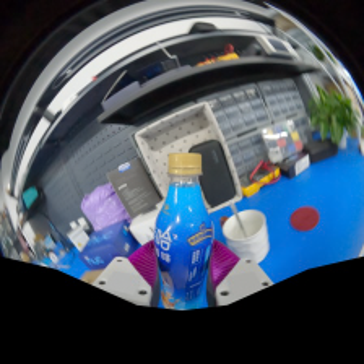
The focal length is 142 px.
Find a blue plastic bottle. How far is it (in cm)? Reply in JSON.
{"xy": [184, 239], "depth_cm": 9.2}
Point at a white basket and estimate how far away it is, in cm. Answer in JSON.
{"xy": [176, 137], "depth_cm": 48.8}
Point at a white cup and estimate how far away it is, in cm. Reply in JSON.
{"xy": [246, 229], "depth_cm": 27.0}
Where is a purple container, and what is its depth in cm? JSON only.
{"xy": [105, 206], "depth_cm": 50.0}
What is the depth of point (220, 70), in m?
0.35
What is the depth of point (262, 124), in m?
0.48
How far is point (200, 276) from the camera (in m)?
0.11
